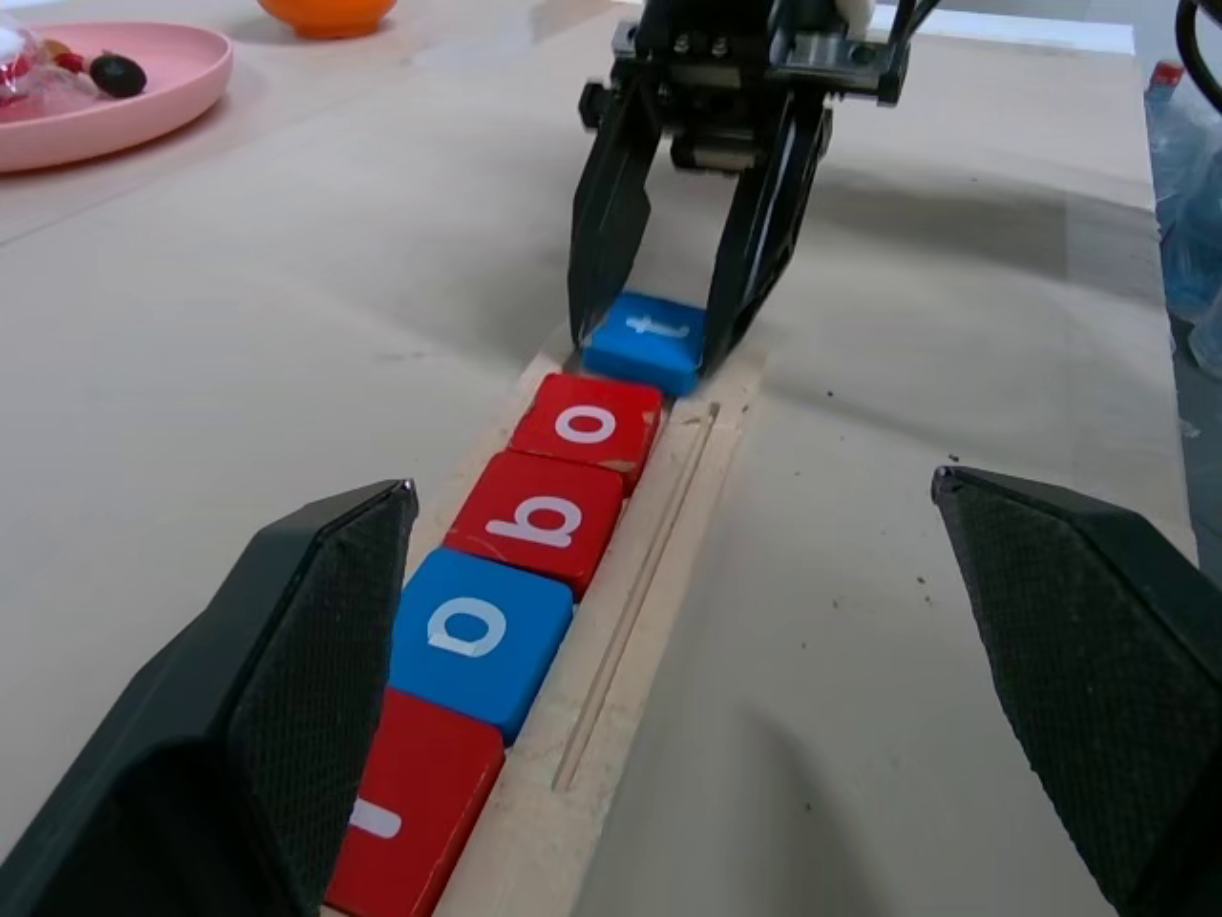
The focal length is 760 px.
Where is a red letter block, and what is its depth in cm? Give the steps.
Pixel: (537, 514)
Edges: (474, 488), (608, 539)
Apparent size = sqrt((608 - 474)^2 + (539 - 488)^2) = 143 px
Physical size: about 3.2 cm
Distance = focal length * physical size / apparent size = 760 * 3.2 / 143 = 17.0 cm
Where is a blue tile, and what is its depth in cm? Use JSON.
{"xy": [482, 625], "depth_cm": 13.8}
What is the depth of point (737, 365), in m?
0.211
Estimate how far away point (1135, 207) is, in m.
0.308
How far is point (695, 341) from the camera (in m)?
0.201
